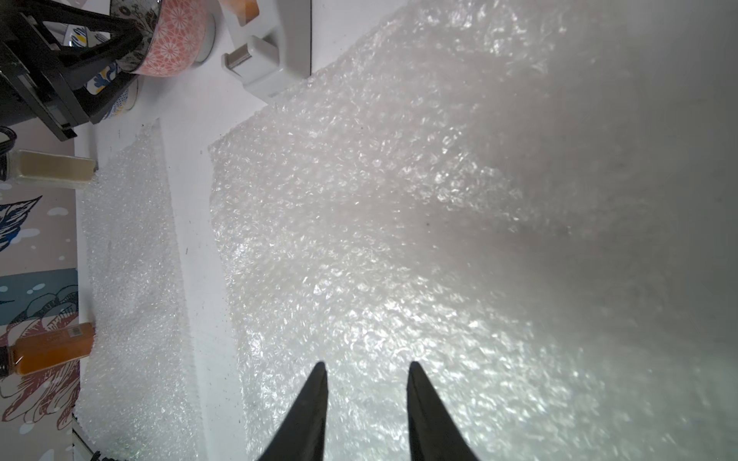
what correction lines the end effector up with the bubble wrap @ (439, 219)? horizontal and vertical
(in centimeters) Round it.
right 4 centimetres, up 3 centimetres
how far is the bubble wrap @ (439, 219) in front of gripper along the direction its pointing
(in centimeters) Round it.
7 centimetres
